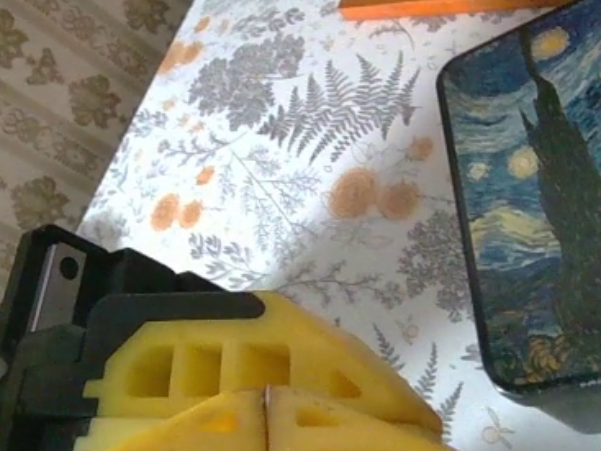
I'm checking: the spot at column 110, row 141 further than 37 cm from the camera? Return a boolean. true
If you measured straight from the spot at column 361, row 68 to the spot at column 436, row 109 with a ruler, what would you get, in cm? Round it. 9
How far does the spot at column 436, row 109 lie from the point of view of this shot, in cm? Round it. 45
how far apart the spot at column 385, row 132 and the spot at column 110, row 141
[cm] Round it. 45
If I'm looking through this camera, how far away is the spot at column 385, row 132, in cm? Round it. 47
